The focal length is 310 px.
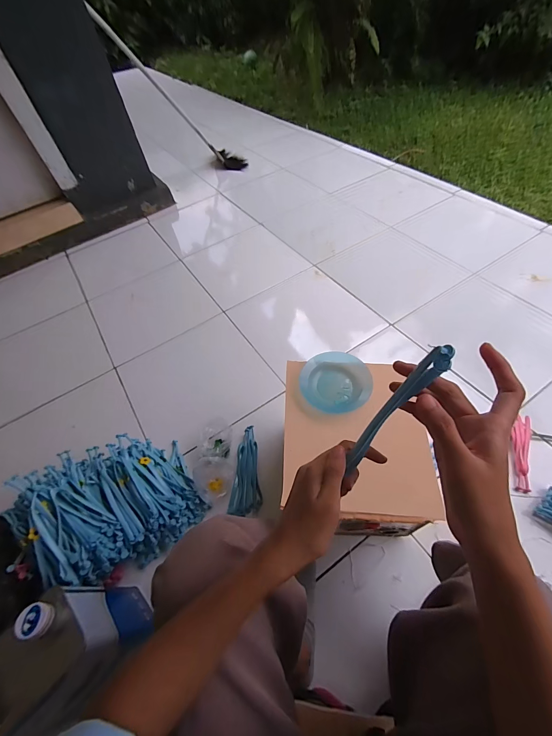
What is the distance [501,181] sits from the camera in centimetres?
172.4

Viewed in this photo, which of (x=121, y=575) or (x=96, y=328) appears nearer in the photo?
(x=121, y=575)

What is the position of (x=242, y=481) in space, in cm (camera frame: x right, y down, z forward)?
(-7.7, 26.6, 72.6)

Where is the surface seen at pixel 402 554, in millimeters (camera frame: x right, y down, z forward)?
(251, 370, 614)

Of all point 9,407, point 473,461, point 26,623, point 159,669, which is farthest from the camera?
point 9,407

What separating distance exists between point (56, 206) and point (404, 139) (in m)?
2.12

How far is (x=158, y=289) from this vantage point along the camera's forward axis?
1.18 meters

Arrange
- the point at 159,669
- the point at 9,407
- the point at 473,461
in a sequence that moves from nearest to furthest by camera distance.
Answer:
the point at 473,461 < the point at 159,669 < the point at 9,407

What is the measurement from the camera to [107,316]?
109.9 cm

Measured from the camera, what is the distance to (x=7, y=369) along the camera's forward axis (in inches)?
39.04

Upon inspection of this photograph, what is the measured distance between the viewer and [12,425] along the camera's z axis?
86.4 centimetres

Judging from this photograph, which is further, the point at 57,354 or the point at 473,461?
the point at 57,354

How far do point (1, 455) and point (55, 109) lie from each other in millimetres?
1187

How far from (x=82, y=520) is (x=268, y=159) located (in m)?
1.85

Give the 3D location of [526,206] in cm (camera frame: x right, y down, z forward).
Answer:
(131.0, -84.2, 162.0)

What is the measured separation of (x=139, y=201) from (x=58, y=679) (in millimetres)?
1565

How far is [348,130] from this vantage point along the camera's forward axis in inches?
89.72

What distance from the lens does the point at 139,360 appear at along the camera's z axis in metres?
0.98

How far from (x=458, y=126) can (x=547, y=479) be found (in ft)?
7.97

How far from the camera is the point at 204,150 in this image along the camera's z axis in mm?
1604

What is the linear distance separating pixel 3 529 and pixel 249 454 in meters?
0.49

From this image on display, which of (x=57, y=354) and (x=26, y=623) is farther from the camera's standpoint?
(x=57, y=354)

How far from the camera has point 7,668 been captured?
1.295 feet
